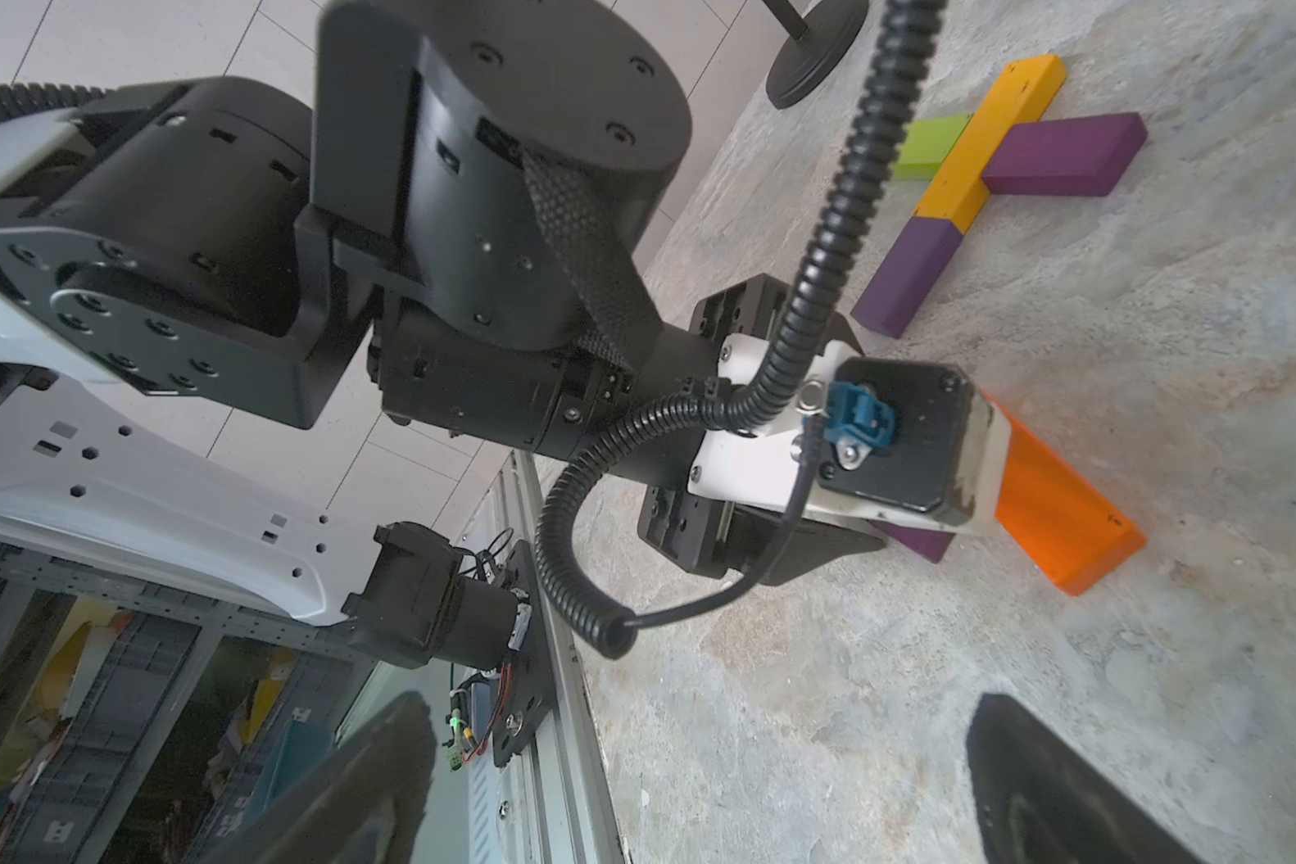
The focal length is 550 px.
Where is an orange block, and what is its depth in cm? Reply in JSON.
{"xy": [1076, 534], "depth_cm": 18.1}
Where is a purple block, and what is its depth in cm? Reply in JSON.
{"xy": [1054, 156], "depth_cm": 25.4}
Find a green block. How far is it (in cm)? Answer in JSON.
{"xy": [929, 142], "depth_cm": 33.2}
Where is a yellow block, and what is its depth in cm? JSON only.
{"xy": [1021, 94], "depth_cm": 28.8}
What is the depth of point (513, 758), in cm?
40.8
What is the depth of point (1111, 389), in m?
0.21
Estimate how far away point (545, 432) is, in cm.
19.7
